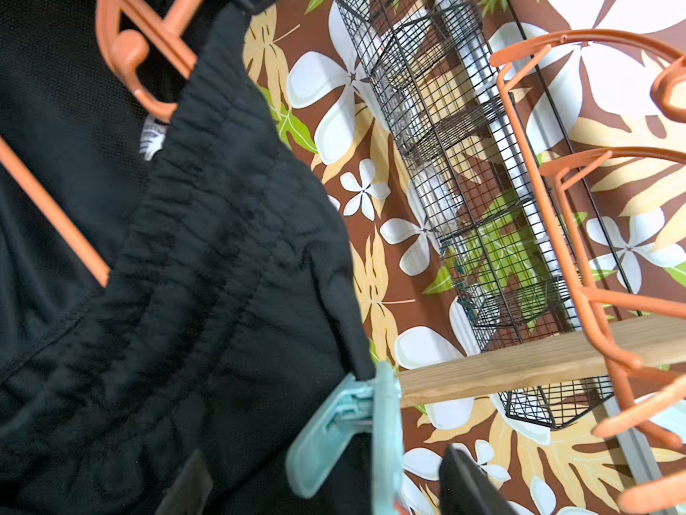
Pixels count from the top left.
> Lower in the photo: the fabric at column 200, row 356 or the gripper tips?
the gripper tips
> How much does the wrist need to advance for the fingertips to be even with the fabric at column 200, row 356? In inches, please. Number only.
1.1
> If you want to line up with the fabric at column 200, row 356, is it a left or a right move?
left
